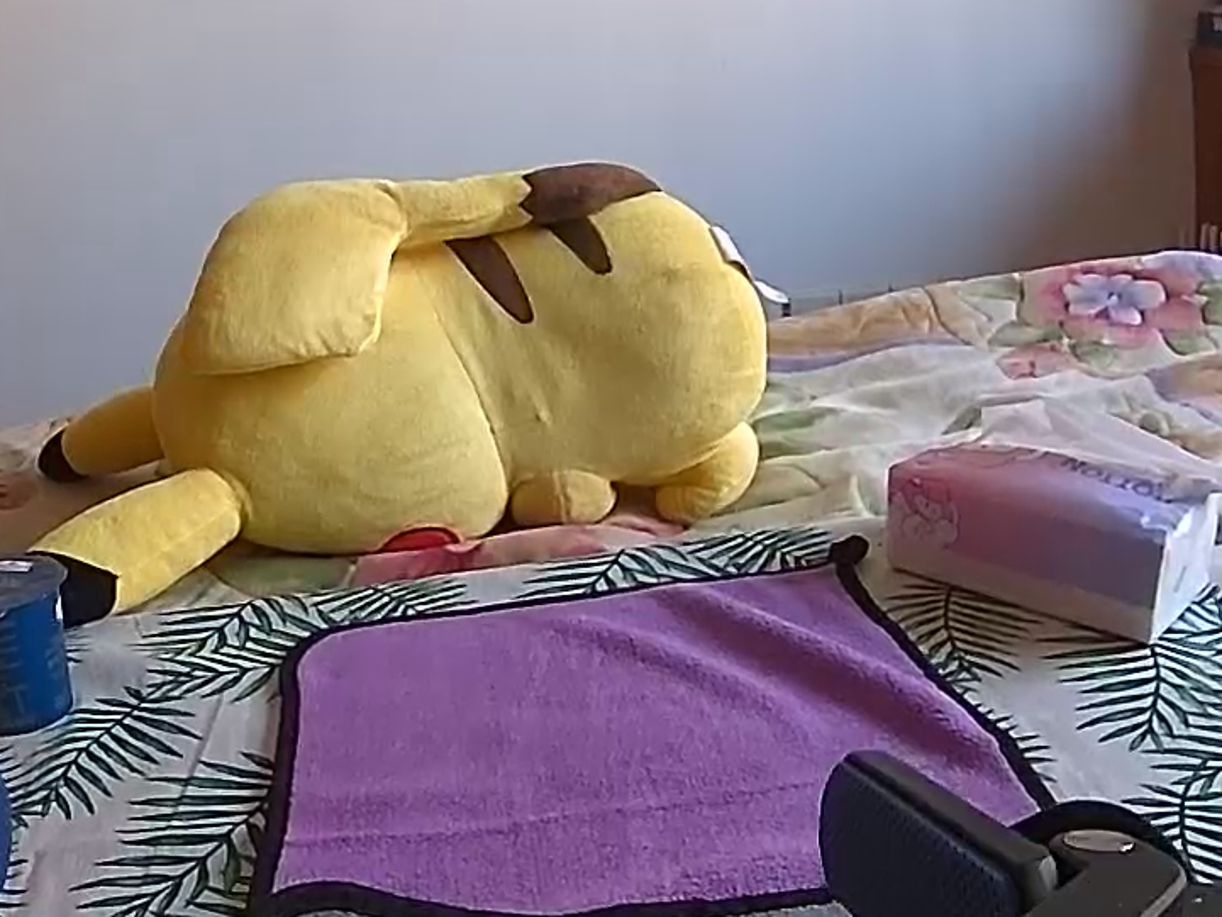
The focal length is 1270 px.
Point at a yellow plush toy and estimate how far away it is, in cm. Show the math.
Position in the image: (378, 363)
Edge pixels: (362, 182), (417, 527)
Apparent size = √((417 − 362)² + (527 − 182)²) = 349 px
Actual size ≈ 21.4 cm
Distance from the camera = focal length × actual size / apparent size = 1270 × 21.4 / 349 = 77.9 cm
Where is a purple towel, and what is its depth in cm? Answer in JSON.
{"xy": [539, 838], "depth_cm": 43.9}
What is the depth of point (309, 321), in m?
0.71
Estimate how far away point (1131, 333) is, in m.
0.96
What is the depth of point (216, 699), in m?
0.57
